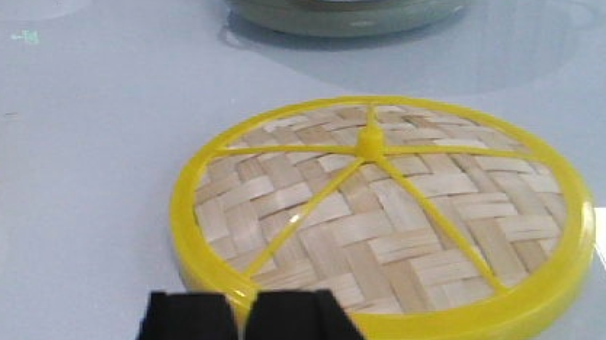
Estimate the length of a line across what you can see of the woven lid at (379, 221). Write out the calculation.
Physical size ≈ 21.1 cm
Edge pixels: (191, 161), (577, 285)
Apparent size = √((577 − 191)² + (285 − 161)²) = 405 px
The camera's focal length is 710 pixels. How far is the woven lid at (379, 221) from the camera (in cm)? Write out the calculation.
Depth = focal length × physical size ÷ apparent size = 710 × 21.1 ÷ 405 = 37.0 cm
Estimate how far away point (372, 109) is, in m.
0.44
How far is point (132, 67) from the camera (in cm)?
59.1
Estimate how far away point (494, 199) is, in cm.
35.2
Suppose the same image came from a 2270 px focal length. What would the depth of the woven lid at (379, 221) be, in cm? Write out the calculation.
Depth = focal length × physical size ÷ apparent size = 2270 × 21.1 ÷ 405 = 118.3 cm
